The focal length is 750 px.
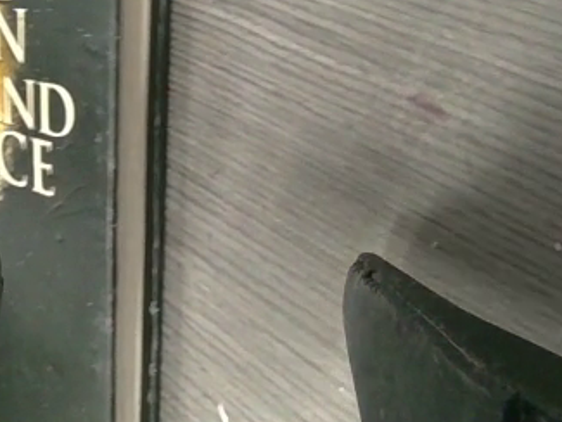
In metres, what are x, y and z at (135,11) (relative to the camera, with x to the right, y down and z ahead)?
(-0.035, -0.048, 0.177)

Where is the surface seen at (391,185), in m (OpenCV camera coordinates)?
(0.022, -0.005, 0.158)

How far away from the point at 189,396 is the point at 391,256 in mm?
80

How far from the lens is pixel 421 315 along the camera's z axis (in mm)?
111

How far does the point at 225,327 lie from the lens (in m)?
0.20

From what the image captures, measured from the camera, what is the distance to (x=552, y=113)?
137 mm

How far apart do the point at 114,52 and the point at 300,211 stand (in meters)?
0.06

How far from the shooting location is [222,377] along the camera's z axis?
200 mm

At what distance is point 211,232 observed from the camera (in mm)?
192

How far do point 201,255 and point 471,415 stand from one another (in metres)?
0.12

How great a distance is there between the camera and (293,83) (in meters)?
0.17

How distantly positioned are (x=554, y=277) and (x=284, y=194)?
0.06 meters

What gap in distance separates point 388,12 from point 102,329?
110mm

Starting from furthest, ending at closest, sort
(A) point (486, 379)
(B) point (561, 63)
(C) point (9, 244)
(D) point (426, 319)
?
(C) point (9, 244), (B) point (561, 63), (D) point (426, 319), (A) point (486, 379)

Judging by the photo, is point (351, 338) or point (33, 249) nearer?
point (351, 338)

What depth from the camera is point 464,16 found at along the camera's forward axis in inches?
5.60

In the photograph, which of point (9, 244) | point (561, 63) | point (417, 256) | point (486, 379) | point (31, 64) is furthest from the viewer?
point (9, 244)

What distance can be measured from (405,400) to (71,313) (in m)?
0.12

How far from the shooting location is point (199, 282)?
0.20 meters

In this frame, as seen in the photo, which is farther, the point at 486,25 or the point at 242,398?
the point at 242,398

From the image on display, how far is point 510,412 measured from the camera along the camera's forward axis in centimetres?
8.0

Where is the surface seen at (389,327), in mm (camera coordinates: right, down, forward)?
(17, 18, 121)
